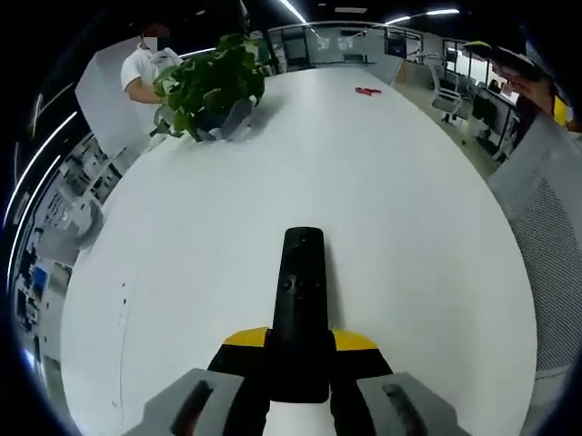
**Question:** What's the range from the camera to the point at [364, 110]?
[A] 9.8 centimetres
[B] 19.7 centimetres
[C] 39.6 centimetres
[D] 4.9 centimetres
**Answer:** C

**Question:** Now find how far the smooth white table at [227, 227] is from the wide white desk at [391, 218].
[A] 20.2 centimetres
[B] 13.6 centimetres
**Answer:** A

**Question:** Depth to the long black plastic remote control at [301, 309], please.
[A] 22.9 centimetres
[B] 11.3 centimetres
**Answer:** B

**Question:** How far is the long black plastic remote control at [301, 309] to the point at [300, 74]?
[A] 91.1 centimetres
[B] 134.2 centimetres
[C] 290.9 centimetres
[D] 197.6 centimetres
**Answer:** B

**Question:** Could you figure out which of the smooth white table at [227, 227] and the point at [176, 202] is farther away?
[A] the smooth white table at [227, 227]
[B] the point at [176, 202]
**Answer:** B

